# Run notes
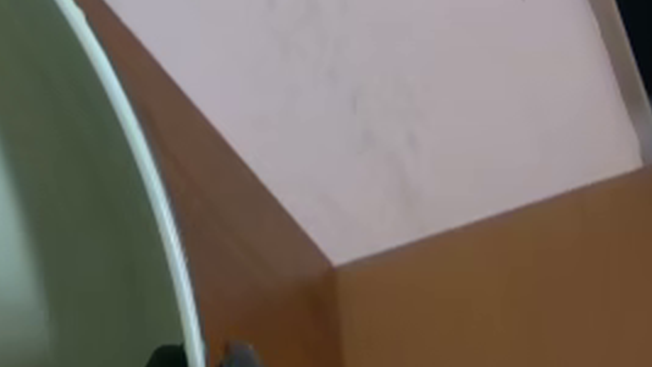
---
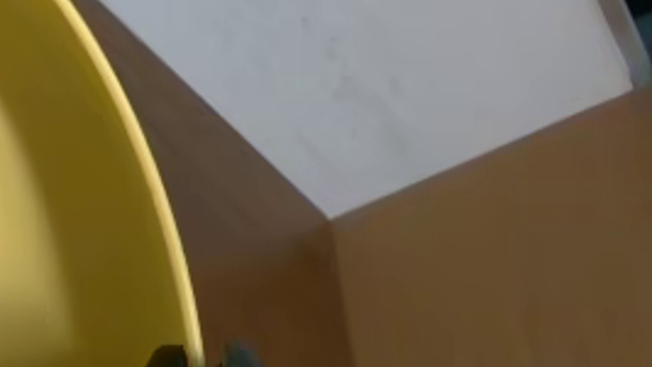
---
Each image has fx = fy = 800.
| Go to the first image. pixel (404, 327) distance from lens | 89 cm |
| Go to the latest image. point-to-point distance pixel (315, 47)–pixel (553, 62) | 24 cm |
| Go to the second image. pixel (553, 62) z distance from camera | 82 cm |
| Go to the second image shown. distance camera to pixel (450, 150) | 89 cm |
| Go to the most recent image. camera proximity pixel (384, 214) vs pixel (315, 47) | pixel (315, 47) |
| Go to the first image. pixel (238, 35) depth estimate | 72 cm |
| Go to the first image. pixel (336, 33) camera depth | 73 cm |
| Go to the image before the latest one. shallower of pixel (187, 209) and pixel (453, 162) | pixel (187, 209) |
